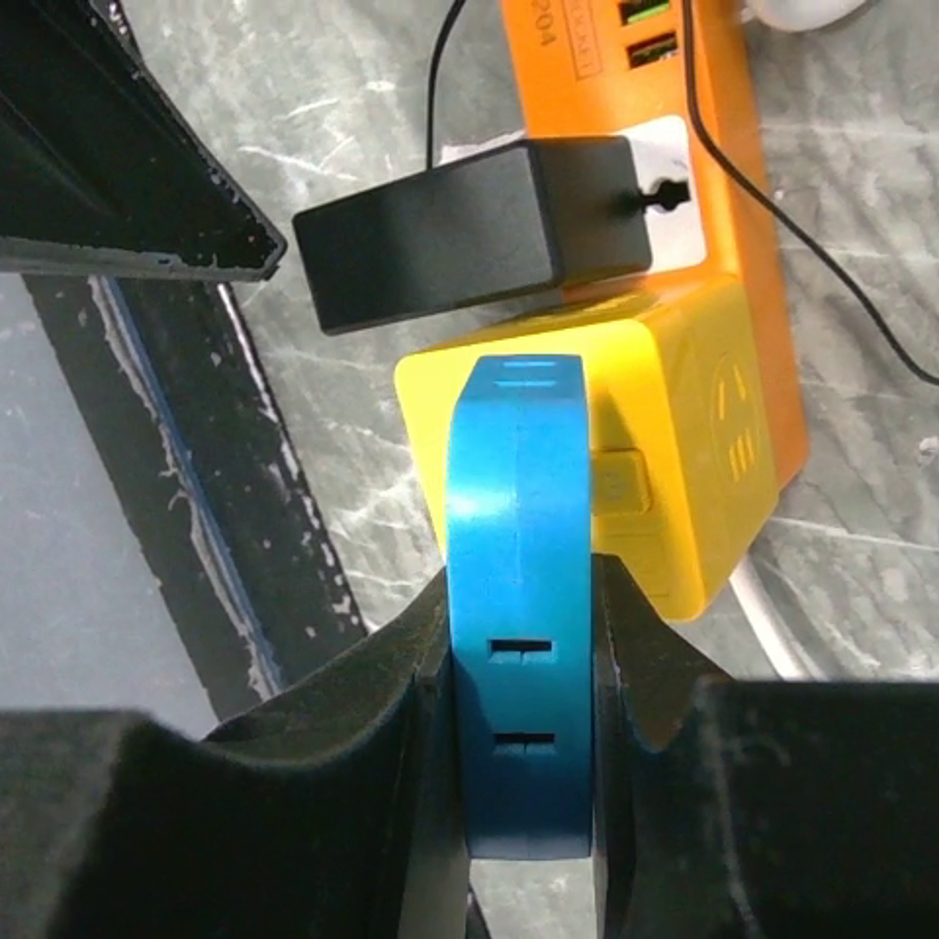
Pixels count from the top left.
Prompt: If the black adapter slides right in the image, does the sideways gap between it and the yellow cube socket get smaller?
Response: yes

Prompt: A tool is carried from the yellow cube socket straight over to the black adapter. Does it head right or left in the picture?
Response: left

